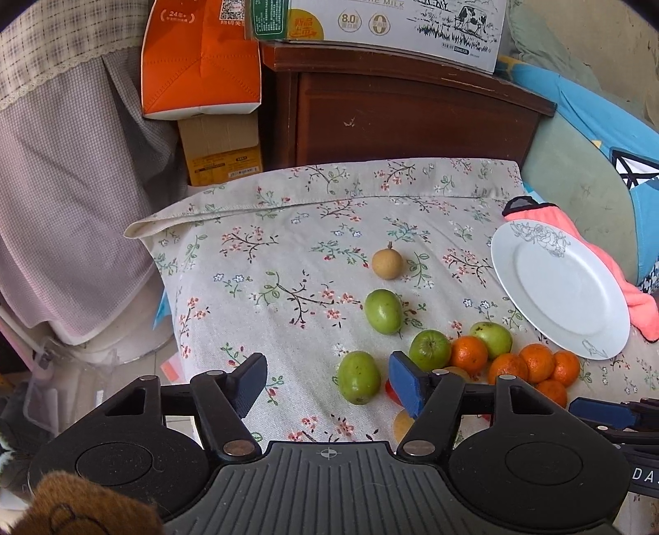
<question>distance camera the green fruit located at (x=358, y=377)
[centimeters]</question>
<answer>17.6 cm</answer>
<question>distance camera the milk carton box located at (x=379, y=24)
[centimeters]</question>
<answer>28.5 cm</answer>
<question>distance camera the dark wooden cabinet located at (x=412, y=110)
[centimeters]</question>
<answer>34.6 cm</answer>
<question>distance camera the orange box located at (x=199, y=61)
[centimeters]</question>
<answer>30.0 cm</answer>
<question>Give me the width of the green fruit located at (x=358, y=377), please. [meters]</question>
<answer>0.028 m</answer>
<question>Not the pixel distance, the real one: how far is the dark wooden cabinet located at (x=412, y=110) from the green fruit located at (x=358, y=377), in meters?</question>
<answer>0.341 m</answer>
